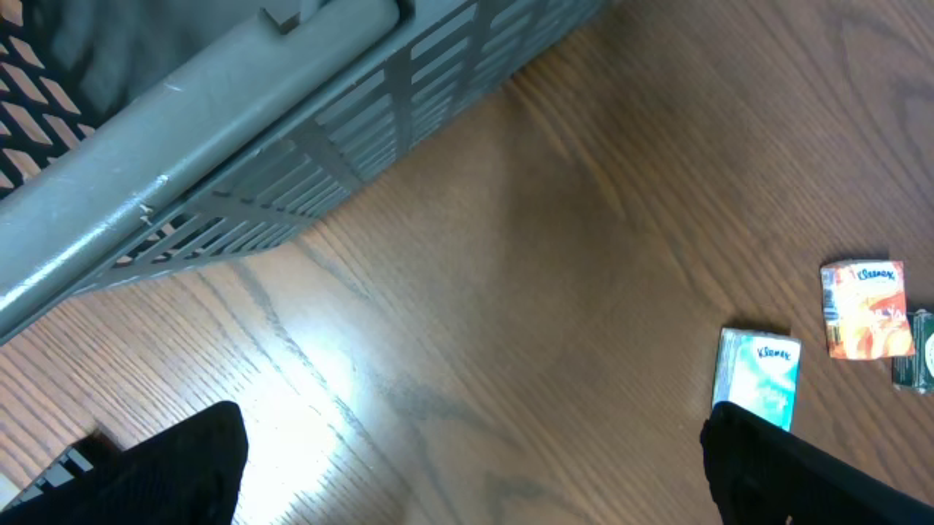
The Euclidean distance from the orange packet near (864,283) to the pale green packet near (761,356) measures 101mm.
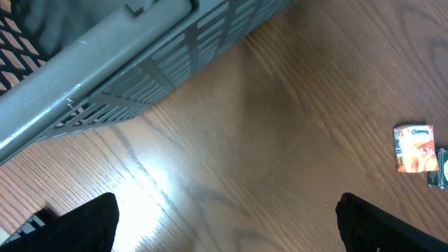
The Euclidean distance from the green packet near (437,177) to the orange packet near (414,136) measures 87mm.
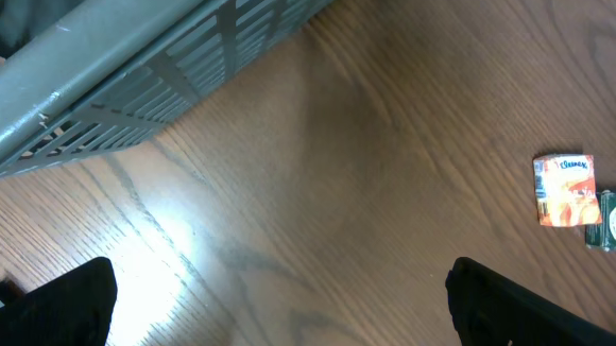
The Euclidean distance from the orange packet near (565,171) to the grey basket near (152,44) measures 418mm.
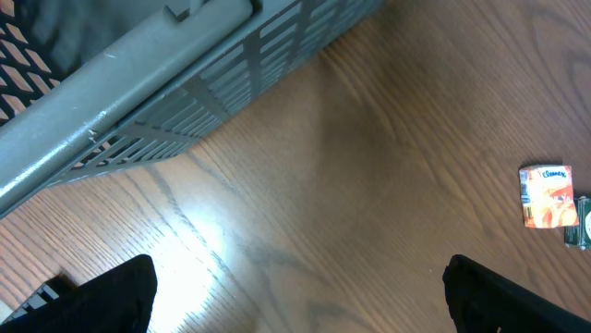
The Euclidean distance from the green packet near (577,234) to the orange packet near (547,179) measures 86mm.
